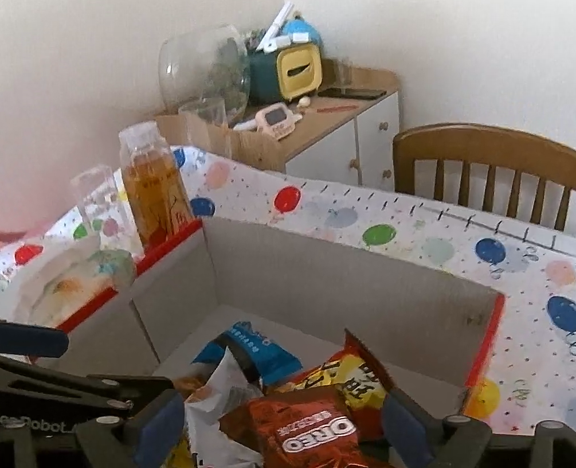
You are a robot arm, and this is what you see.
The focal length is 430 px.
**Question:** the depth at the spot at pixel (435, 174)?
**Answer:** 0.835 m.

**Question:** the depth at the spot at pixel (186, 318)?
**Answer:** 0.400 m.

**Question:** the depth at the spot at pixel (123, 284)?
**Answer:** 0.332 m.

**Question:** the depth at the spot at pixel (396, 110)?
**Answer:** 1.109 m.

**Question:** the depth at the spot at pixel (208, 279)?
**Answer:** 0.417 m.

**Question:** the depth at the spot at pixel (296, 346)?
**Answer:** 0.375 m.

